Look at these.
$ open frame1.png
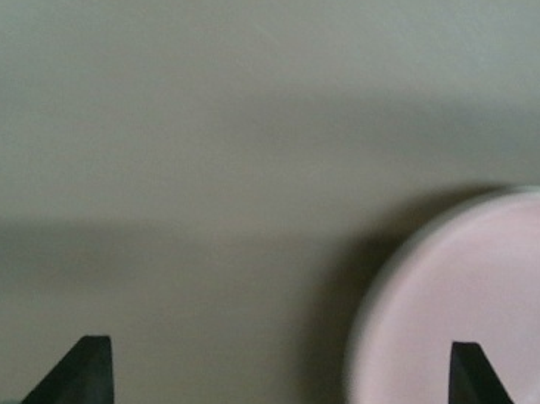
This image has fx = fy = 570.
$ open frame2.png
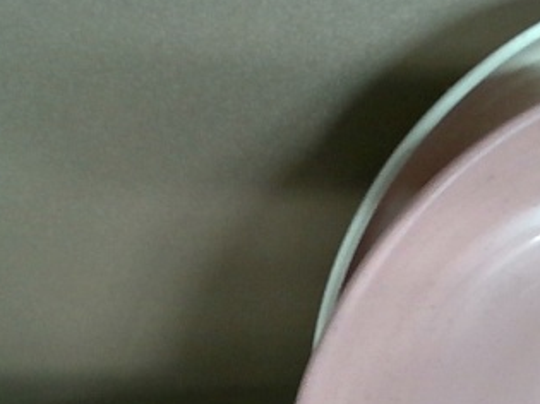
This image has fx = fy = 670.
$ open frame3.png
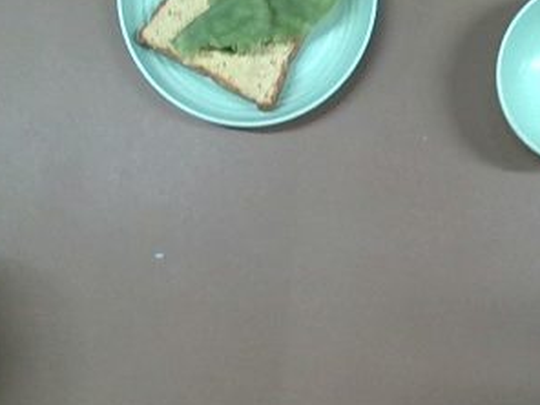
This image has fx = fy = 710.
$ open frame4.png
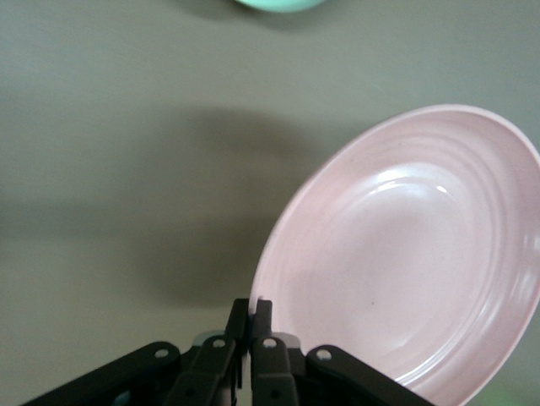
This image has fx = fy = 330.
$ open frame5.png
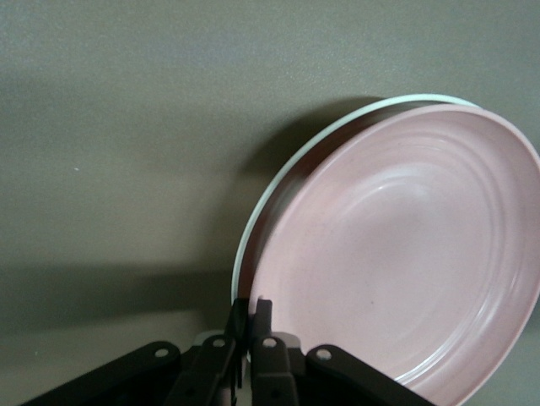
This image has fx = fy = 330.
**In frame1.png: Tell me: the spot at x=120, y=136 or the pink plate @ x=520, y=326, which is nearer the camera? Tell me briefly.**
The spot at x=120, y=136.

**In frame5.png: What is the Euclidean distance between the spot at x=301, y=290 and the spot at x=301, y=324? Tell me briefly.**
Roughly 20 mm.

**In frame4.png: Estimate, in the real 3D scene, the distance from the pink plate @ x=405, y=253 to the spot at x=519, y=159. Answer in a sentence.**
I get 77 mm.

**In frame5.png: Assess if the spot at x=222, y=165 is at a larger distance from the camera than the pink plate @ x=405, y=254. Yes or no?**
no

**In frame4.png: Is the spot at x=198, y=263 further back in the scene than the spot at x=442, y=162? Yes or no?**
yes

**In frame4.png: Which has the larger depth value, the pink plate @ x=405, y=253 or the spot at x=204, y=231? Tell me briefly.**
The spot at x=204, y=231.

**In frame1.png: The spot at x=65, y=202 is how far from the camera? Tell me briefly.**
About 283 mm.

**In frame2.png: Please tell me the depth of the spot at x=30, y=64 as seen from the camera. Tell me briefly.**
Estimated at 149 mm.

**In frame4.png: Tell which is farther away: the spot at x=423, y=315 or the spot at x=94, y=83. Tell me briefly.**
The spot at x=94, y=83, I'd say.

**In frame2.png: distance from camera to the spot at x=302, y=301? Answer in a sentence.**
That's 177 mm.

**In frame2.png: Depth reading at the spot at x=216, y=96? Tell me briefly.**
159 mm.

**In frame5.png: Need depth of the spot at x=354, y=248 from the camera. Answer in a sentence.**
Its depth is about 182 mm.

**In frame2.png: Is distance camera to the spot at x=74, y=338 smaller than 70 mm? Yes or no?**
no

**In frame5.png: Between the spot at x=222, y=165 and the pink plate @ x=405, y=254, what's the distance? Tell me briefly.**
Around 118 mm, point to point.

